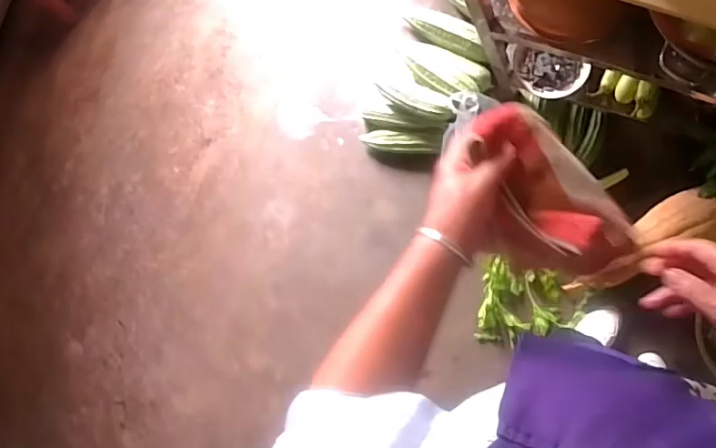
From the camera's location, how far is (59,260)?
6.540 ft

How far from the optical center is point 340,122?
156.5 cm

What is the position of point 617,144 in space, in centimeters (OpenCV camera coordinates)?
(66.2, -20.9, 132.2)

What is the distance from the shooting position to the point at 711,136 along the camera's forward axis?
1.09 metres

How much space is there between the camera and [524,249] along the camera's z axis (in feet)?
1.70

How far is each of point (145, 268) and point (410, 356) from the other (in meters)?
1.52

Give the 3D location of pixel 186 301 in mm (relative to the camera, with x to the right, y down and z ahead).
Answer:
(-562, 240, 1728)

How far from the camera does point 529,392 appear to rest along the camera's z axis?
11.71 inches

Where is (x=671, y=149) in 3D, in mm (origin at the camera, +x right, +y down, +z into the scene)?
(849, -209, 1354)

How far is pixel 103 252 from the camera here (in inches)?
73.04

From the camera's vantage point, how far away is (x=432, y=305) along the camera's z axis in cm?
48.8

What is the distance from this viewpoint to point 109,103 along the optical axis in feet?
6.30

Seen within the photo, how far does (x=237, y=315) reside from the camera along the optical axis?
1.68 metres
